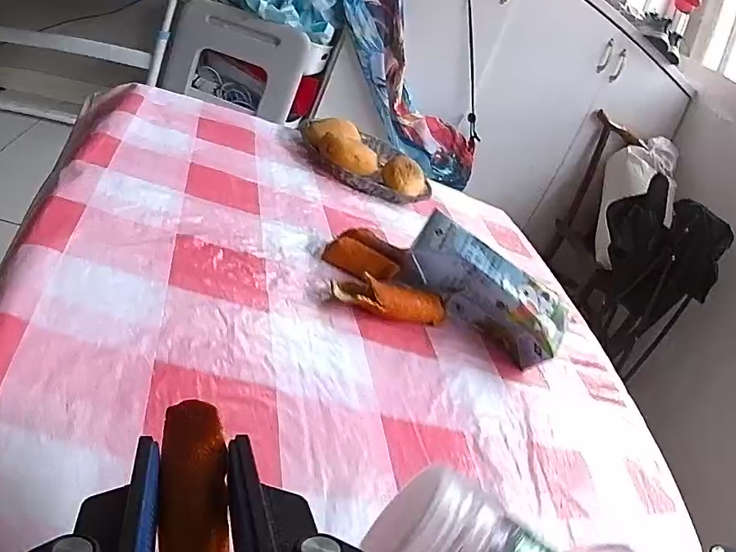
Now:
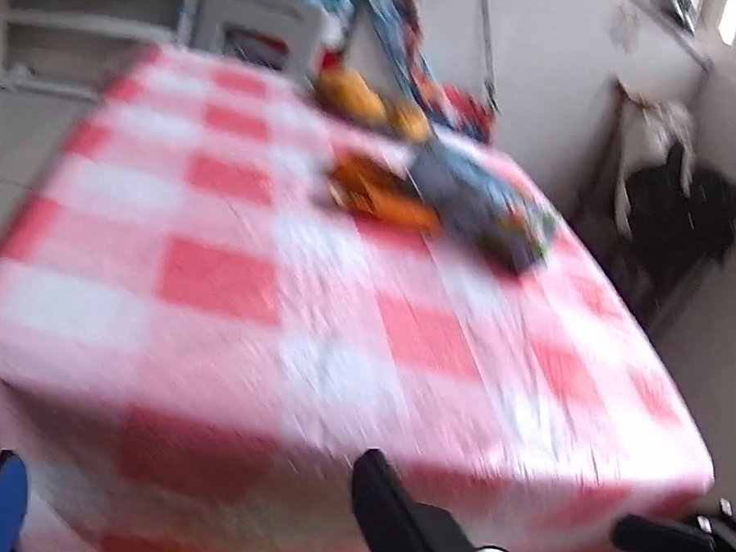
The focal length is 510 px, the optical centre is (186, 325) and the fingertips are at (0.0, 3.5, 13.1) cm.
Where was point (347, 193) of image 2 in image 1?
[347, 284]
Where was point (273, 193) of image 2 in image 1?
[268, 289]
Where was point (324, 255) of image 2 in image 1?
[326, 372]
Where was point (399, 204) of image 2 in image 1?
[403, 297]
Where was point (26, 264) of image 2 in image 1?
out of view
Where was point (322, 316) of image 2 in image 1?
[325, 462]
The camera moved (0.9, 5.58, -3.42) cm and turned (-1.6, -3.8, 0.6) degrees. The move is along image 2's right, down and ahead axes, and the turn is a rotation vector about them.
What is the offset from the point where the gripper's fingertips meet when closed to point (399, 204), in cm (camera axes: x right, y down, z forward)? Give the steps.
Match in image 1: (403, 297)
Lens distortion: too large to triangulate
Estimated depth ≈ 32.2 cm
Right of the camera ≈ 14.6 cm
Down from the camera ≈ -8.3 cm
Offset = (right, down, depth) - fingertips = (14.6, -8.3, 32.2) - (0.0, 3.5, 13.1) = (14.6, -11.8, 19.1) cm
Between the fingers? no
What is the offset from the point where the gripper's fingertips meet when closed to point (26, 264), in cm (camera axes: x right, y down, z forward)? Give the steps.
Match in image 1: out of view, so can't triangulate
Estimated depth ≈ 21.5 cm
Right of the camera ≈ -7.0 cm
Down from the camera ≈ -2.7 cm
Offset = (right, down, depth) - fingertips = (-7.0, -2.7, 21.5) - (0.0, 3.5, 13.1) = (-7.0, -6.2, 8.4) cm
Between the fingers? no
